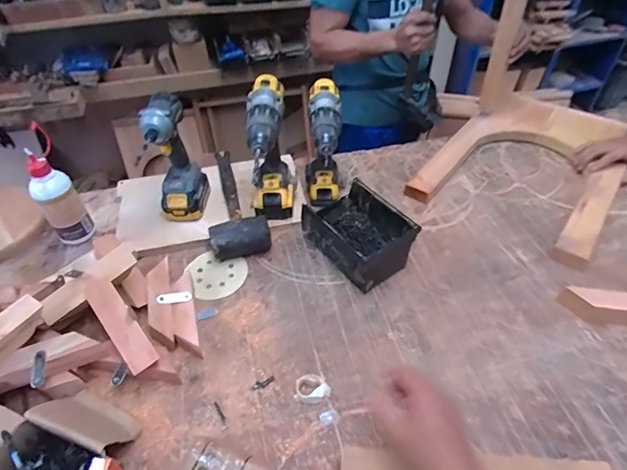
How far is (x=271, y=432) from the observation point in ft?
1.867

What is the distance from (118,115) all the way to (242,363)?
135.6 centimetres

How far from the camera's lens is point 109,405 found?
60.0cm

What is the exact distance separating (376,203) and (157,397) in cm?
48.9

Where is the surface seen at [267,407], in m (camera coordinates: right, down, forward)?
(-0.067, 0.255, 0.585)

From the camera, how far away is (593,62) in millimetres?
1913

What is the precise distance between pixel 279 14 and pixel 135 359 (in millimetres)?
1395

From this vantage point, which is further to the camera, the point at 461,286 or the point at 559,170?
the point at 559,170

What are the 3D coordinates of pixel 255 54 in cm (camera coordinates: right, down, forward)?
(-23.1, -71.1, 156.7)

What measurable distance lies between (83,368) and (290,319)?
326mm

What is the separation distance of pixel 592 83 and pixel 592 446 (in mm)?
2038

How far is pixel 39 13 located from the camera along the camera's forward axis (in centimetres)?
108.5

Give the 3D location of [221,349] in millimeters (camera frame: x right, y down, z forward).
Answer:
(-153, 189, 657)

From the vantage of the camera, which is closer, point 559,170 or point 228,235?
point 228,235

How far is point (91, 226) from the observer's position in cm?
81.2

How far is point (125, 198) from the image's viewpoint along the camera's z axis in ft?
2.861

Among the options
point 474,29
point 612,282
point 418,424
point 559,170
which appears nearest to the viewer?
point 418,424

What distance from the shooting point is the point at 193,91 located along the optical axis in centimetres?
162.7

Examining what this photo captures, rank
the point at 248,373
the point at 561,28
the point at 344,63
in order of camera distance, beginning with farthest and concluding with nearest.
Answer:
1. the point at 561,28
2. the point at 344,63
3. the point at 248,373

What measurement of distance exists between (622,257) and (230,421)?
0.760 metres

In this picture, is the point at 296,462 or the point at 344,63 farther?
the point at 344,63

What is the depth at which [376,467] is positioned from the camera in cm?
50.1

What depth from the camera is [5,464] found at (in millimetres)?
497
